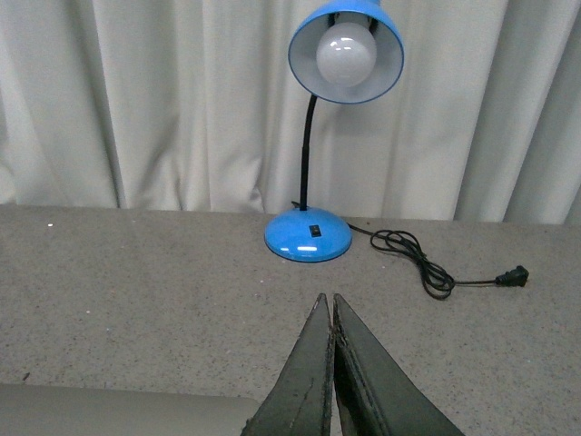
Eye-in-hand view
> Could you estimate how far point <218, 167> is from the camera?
613 millimeters
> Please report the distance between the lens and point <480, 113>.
580 millimeters
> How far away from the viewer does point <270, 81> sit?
557 millimeters
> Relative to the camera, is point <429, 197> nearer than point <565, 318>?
no
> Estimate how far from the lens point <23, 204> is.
688 millimeters
